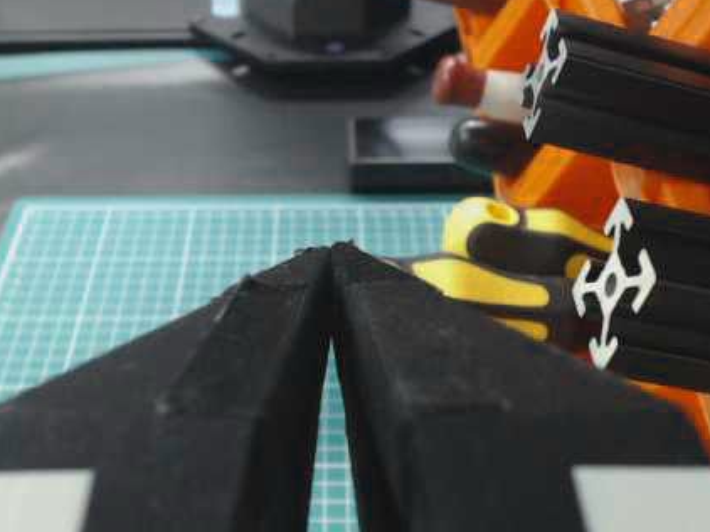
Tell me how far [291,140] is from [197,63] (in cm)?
11.2

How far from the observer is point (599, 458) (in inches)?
2.90

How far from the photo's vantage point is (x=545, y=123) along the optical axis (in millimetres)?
204

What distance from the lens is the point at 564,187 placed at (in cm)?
32.2

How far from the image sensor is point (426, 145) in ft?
1.995

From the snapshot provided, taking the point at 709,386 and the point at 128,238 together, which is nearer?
the point at 709,386

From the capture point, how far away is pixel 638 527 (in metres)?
0.068

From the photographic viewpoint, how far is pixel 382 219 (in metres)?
0.575

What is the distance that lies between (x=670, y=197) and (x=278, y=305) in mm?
117

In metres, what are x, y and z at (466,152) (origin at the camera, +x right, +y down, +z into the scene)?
(0.036, -0.037, 0.354)

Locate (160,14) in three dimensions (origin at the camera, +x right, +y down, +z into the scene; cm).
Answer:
(-13.8, -17.8, 76.7)

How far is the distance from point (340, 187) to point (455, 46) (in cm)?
18.5

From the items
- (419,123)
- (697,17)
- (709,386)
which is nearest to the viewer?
(709,386)

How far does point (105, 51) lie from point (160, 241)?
21.3 centimetres

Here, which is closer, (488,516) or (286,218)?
(488,516)

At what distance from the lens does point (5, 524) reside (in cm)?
6.7

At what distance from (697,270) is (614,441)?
0.103 meters

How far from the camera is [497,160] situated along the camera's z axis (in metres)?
0.353

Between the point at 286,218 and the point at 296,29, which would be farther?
the point at 296,29

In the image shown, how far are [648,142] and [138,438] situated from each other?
15.2 cm

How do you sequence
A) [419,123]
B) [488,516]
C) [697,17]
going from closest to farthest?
[488,516], [697,17], [419,123]

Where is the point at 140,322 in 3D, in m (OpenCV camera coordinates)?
(-0.101, 0.027, 0.513)

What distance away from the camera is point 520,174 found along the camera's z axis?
1.161ft
